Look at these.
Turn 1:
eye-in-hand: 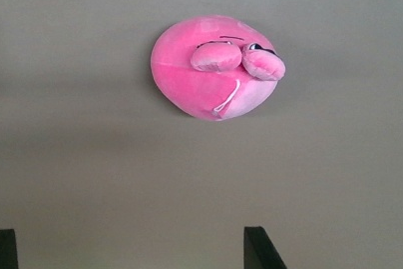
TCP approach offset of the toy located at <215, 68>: 30.1 centimeters
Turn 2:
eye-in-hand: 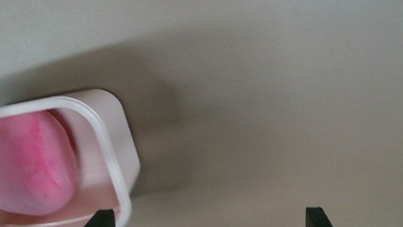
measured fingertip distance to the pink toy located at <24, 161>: 44.9 centimeters
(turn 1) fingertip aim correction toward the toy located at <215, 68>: right: 8.3 centimeters, up: 5.6 centimeters
